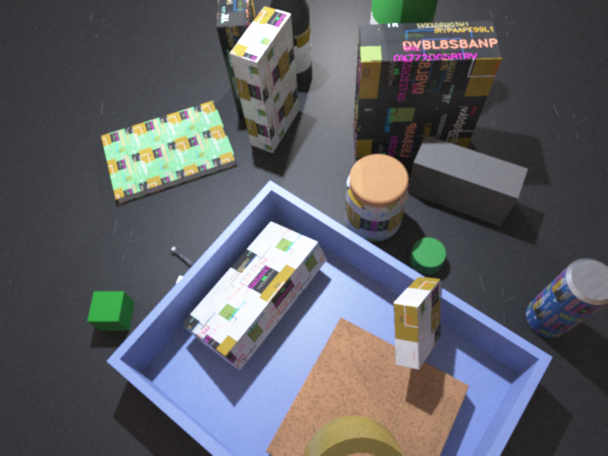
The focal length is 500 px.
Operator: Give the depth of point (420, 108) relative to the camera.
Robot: Approximately 67.7 cm.
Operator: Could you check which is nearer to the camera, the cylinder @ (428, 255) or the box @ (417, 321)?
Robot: The box is closest.
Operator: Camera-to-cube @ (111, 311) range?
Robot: About 64.2 cm.
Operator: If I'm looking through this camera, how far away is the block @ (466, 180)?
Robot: It's about 66.3 cm away.
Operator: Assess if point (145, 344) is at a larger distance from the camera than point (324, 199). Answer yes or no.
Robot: no
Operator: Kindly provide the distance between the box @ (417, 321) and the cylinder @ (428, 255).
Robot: I get 16.3 cm.
